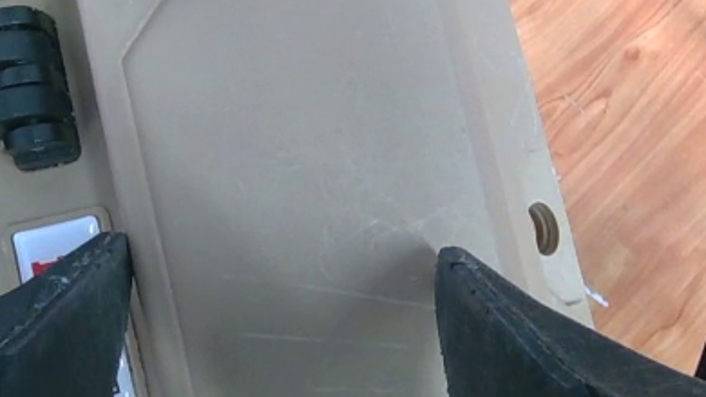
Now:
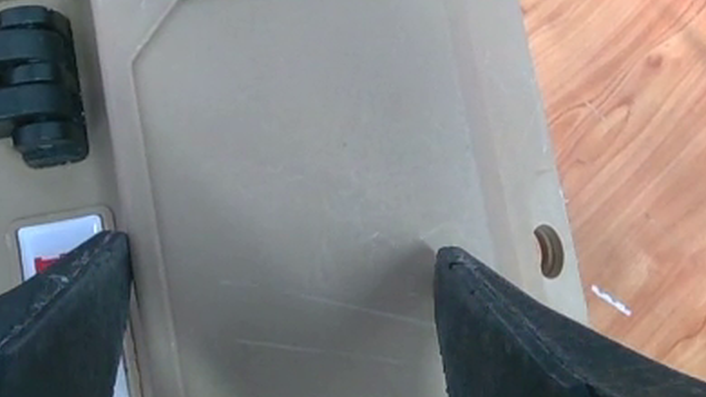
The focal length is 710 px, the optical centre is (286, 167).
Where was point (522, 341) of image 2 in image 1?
on the gripper
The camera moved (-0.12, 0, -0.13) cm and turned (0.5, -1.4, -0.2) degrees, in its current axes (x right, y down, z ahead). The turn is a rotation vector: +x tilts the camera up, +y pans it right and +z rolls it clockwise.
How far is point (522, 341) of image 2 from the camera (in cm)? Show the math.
In image 1: it moves with the camera, so can't triangulate
Estimated depth ~ 9.4 cm
